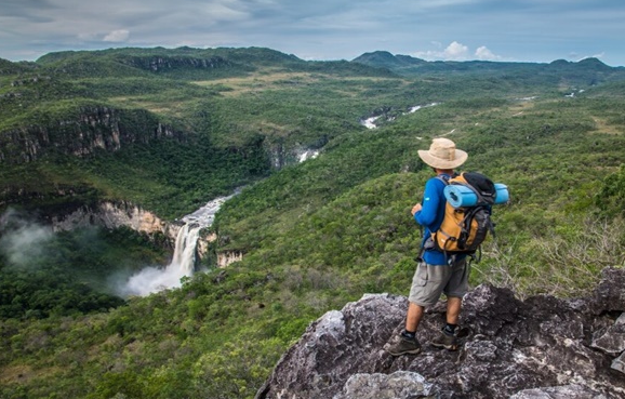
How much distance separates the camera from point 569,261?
10284 millimetres

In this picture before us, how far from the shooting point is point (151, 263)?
227 feet

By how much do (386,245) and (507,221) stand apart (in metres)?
9.14

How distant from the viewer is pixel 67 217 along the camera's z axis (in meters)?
69.4

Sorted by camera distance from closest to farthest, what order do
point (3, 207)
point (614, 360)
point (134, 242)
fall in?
point (614, 360) < point (3, 207) < point (134, 242)

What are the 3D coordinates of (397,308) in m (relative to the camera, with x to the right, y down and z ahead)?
(1.40, 1.80, 7.52)

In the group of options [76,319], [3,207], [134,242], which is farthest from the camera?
[134,242]

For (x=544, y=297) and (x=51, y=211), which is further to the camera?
(x=51, y=211)

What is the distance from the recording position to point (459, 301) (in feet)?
20.7

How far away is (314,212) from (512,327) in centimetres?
4529

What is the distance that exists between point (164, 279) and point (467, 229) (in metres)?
65.5

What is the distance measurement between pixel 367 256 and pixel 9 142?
64.0 m

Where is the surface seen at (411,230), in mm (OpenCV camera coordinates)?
(7410, 2358, 34227)

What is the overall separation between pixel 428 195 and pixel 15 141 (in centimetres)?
8165

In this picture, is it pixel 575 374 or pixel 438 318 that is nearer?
pixel 575 374

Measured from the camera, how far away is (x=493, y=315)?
6.59 metres

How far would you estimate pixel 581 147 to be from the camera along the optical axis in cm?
4758

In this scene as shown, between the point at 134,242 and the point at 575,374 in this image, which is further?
the point at 134,242

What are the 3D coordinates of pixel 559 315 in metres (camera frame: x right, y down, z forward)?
(3.42, 1.60, 6.33)

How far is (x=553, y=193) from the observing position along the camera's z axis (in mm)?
32070

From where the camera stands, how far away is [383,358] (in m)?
6.45

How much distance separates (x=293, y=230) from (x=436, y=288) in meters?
40.7

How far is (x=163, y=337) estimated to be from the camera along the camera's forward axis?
31.7 m
